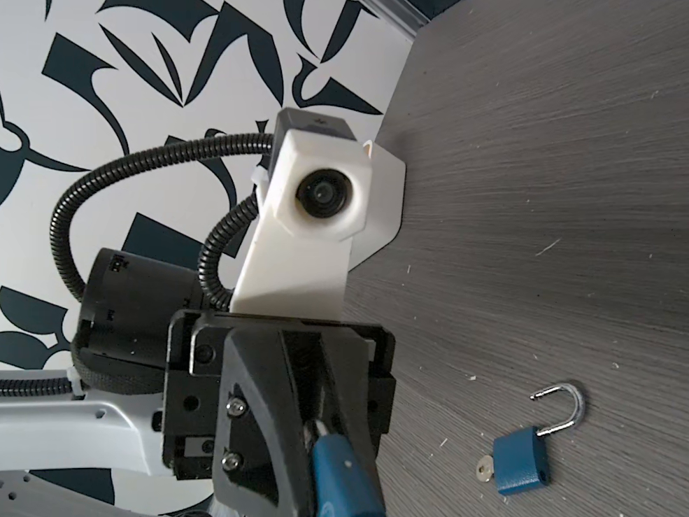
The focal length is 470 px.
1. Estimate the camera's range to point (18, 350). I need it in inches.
26.0
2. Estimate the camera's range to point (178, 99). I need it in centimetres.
72.9
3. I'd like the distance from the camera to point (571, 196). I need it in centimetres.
38.6
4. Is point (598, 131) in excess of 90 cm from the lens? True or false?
false
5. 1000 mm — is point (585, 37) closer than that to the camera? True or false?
true
